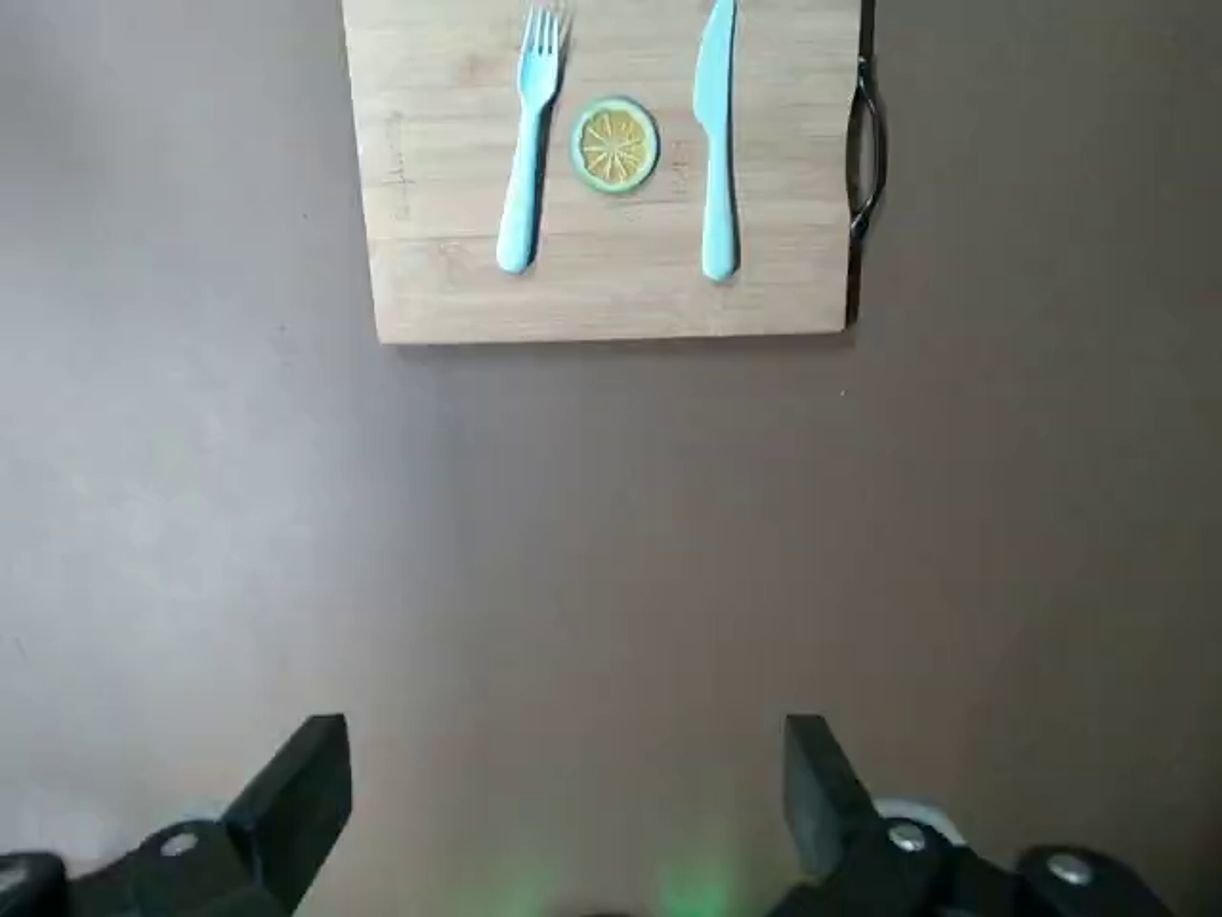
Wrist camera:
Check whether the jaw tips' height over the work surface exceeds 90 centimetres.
nope
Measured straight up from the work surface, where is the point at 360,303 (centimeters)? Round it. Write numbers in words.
zero centimetres
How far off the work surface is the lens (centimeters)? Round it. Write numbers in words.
fifty-five centimetres
